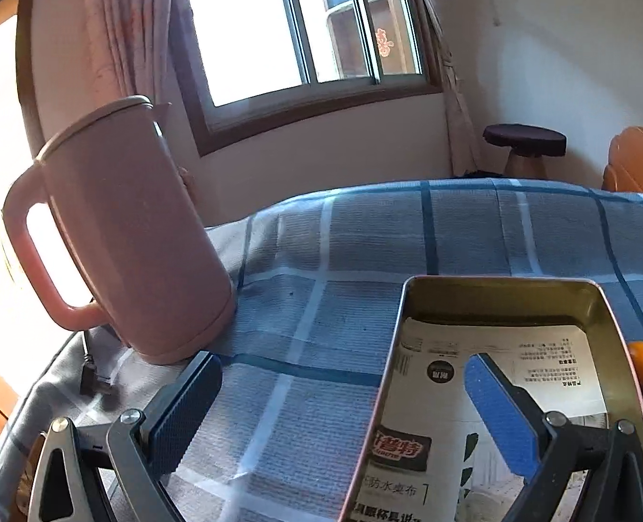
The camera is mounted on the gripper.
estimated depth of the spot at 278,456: 6 inches
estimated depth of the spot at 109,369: 9 inches
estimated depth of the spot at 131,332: 9 inches
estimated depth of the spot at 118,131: 7 inches
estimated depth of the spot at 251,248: 13 inches
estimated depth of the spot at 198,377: 4 inches
